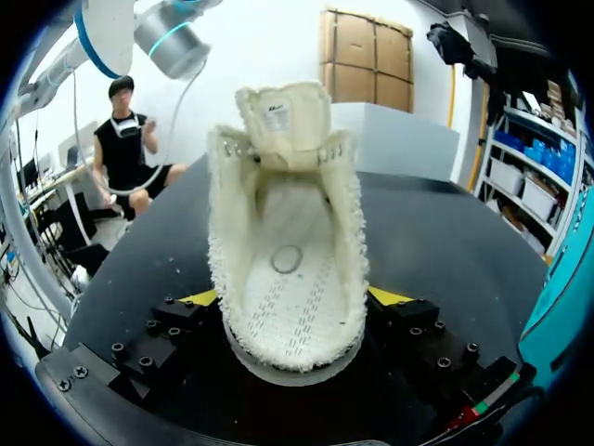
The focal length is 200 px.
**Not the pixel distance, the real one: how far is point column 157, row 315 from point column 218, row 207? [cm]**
approx 6.3 centimeters

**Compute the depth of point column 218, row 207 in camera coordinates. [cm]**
Close to 9.8 centimeters.

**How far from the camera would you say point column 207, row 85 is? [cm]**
Its depth is about 114.1 centimeters.

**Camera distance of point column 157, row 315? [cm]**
About 6.1 centimeters from the camera.

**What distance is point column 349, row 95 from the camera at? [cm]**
That's 120.3 centimeters.

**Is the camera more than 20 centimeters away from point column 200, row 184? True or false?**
true

